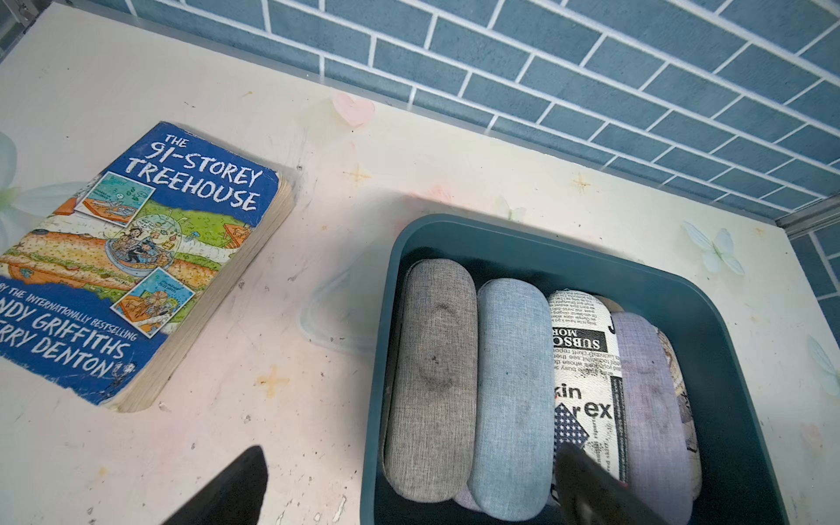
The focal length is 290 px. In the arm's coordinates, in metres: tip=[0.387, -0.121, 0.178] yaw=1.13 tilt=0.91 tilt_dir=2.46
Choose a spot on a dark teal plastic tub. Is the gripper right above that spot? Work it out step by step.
Dark teal plastic tub: at (497, 252)
Going straight down, the gripper lands at: (365, 431)
Error right in the image ≈ 0.122 m
Error up in the image ≈ 0.143 m
Image right, in the arm's axes = (cos(yaw), sin(yaw)) = (cos(1.13), sin(1.13)) = (0.427, 0.904)
Image up, in the arm's axes = (-sin(yaw), cos(yaw)) = (-0.904, 0.427)
Move = error right × image right + error up × image up = 0.122 × (0.427, 0.904) + 0.143 × (-0.904, 0.427) = (-0.077, 0.171) m
Target = tip + move = (0.387, -0.121) + (-0.077, 0.171) = (0.310, 0.050) m
Distance to move = √((-0.077)² + 0.171²) = 0.188 m
Lined up (within 0.02 m)? 0.188 ≥ 0.02, so no
